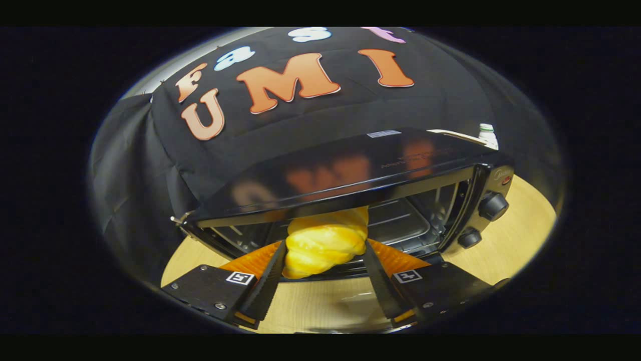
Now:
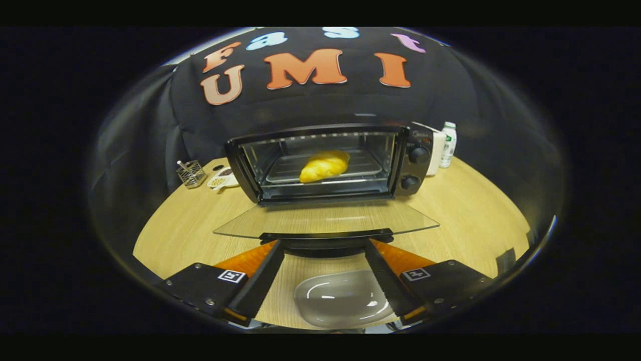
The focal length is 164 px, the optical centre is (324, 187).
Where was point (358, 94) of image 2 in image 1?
[360, 102]
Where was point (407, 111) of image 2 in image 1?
[423, 116]
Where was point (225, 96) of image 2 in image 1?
[210, 128]
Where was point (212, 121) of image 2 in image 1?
[207, 158]
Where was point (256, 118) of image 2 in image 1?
[252, 151]
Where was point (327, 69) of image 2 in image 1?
[313, 79]
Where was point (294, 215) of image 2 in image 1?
[303, 289]
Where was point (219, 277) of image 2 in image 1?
on the gripper
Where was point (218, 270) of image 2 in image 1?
on the gripper
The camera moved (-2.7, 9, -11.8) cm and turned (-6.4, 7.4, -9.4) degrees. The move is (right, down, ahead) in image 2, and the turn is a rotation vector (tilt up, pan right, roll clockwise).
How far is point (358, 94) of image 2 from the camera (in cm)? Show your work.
Same point in image 1: (360, 102)
Lens distortion: too large to triangulate
Depth ~ 65.6 cm
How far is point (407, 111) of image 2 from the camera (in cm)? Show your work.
Same point in image 1: (423, 116)
Lens distortion: too large to triangulate
Depth ~ 68.0 cm
